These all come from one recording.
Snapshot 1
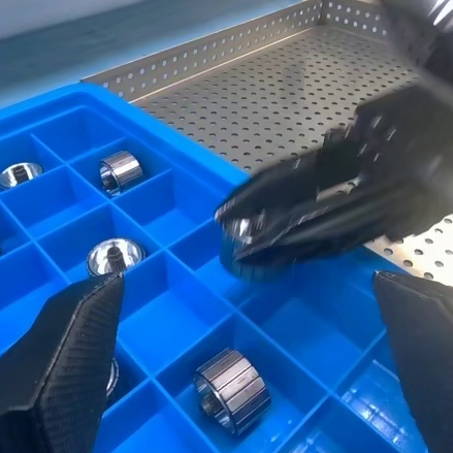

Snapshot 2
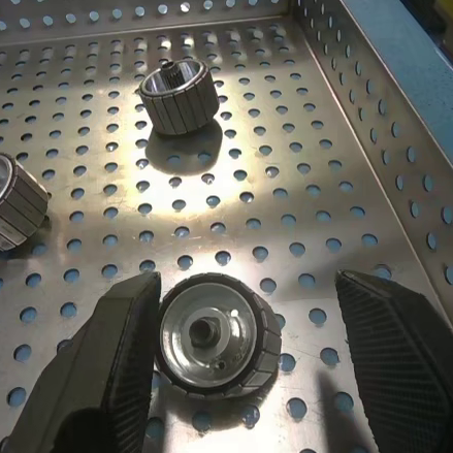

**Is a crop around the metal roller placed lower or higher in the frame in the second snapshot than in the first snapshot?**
higher

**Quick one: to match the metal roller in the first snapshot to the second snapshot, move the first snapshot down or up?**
up

